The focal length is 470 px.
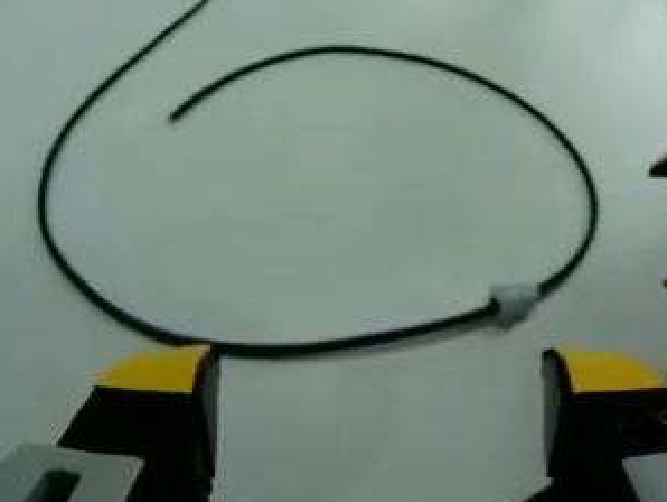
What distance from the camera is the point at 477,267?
0.30m

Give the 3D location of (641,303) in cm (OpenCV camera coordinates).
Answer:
(21.8, 5.0, 29.1)

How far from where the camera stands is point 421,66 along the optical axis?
1.440ft

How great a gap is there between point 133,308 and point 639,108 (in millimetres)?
539

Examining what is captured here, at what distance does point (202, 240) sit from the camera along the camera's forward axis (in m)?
0.29

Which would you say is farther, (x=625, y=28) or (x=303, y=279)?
(x=625, y=28)

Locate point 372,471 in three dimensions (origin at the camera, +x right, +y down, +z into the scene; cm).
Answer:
(1.7, 11.3, 22.2)

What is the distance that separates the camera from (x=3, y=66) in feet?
1.20

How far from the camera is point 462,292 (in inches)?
11.42

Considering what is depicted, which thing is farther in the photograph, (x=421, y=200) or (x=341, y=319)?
(x=421, y=200)

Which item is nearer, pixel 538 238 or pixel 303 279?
pixel 303 279

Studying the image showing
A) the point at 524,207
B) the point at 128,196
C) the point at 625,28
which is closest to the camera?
the point at 128,196

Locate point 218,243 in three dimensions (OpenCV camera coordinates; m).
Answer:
(-0.072, -0.003, 0.292)

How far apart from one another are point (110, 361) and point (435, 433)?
0.17m

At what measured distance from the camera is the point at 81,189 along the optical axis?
0.981 ft

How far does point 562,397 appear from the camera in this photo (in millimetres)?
92

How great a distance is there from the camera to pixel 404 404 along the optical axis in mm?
245

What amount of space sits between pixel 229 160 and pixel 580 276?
0.26 metres

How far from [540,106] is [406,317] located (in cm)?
28.1

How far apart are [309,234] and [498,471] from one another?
18.3cm

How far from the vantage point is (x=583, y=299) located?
292 millimetres

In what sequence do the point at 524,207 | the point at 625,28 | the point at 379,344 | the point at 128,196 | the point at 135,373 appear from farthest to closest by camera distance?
the point at 625,28 > the point at 524,207 > the point at 128,196 > the point at 379,344 > the point at 135,373

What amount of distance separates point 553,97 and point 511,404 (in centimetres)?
33.6
